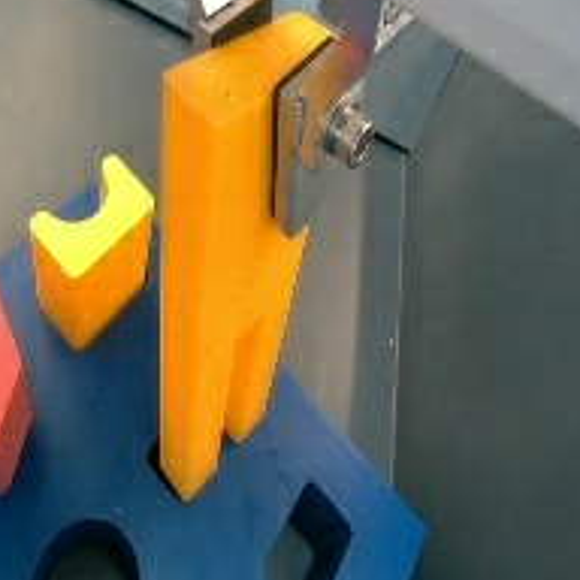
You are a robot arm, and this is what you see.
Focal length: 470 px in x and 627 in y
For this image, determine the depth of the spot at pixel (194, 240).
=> 13.1 cm.
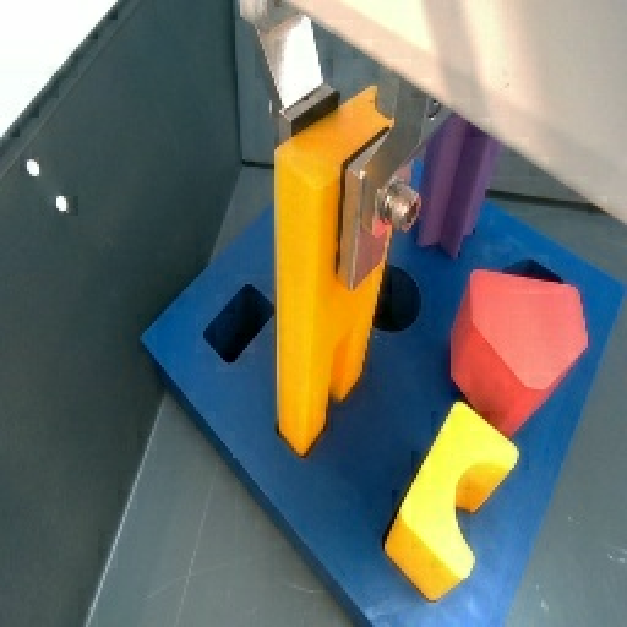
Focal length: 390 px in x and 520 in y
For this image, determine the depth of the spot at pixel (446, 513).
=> 15.7 cm.
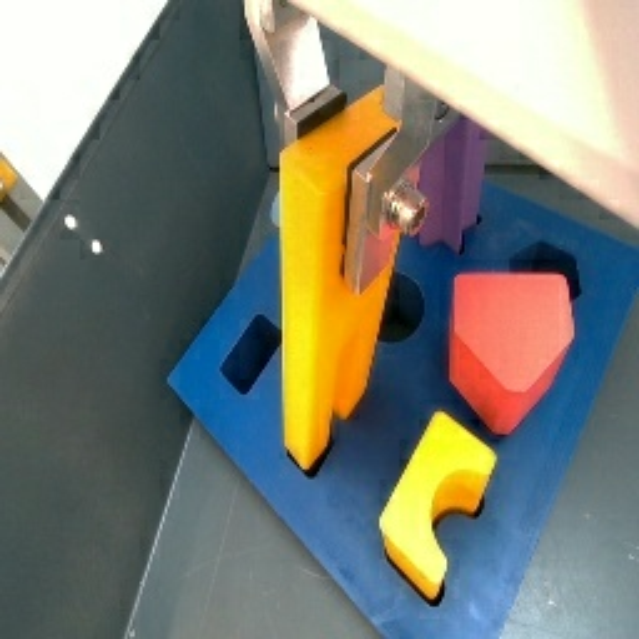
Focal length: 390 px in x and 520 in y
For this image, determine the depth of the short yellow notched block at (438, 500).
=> 18.2 cm.
